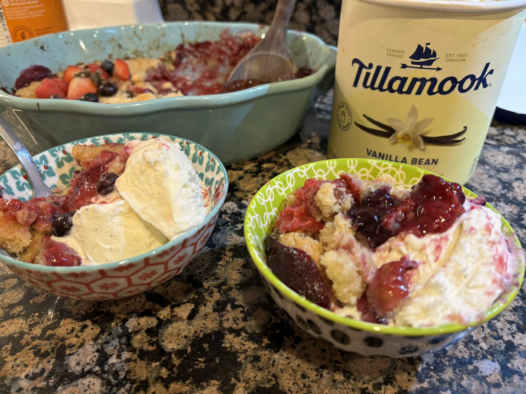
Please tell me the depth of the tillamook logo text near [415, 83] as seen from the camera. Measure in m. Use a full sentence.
Along the camera's viewing axis, the tillamook logo text near [415, 83] is 0.301 m out.
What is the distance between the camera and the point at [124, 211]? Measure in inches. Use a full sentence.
The z-distance from the camera to the point at [124, 211] is 10.4 in.
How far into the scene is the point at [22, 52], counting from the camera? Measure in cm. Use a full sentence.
The point at [22, 52] appears at a camera distance of 41.7 cm.
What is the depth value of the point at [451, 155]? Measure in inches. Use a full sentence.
The camera sees the point at [451, 155] at a depth of 12.9 in.
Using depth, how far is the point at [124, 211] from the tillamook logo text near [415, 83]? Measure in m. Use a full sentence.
A straight line from the point at [124, 211] to the tillamook logo text near [415, 83] would be 0.187 m long.
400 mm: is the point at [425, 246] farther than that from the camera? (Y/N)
N
